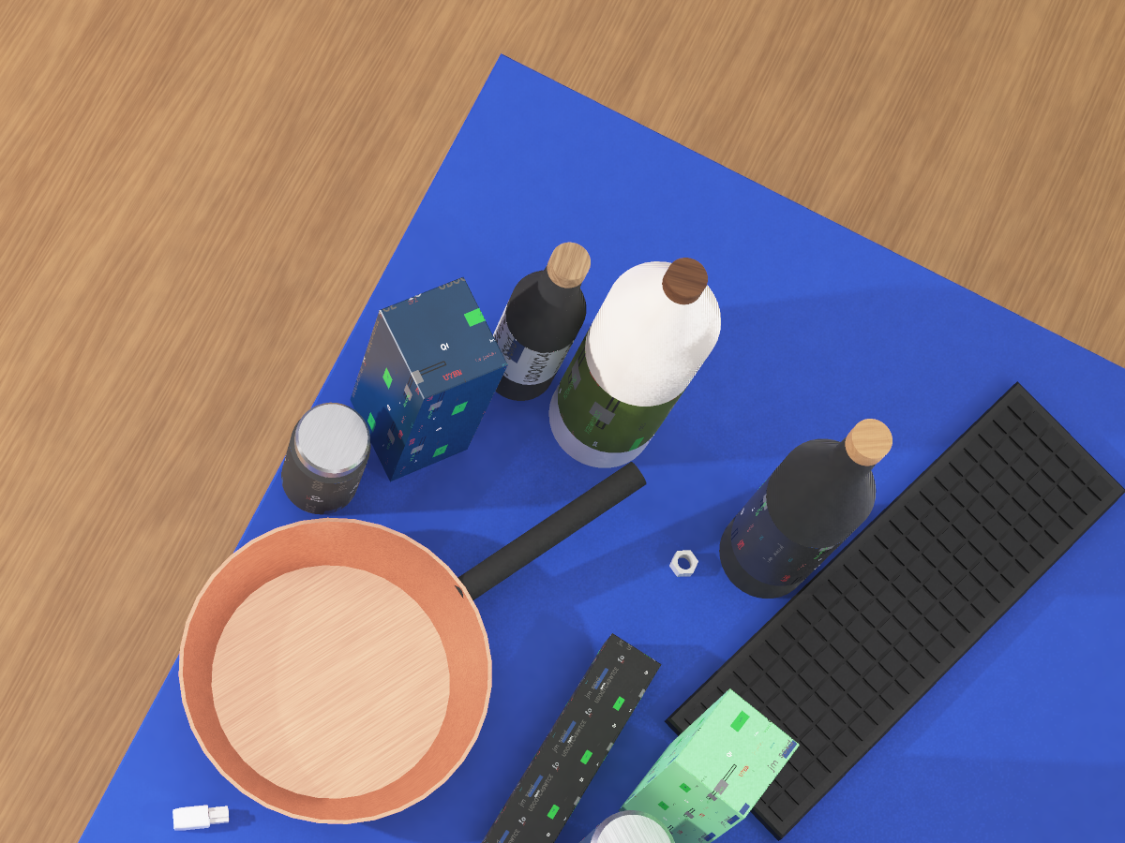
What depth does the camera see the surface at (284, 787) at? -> 6.5 feet
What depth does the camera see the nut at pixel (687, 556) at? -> 6.9 feet
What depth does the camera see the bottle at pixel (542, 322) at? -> 6.5 feet
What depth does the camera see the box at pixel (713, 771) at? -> 6.1 feet
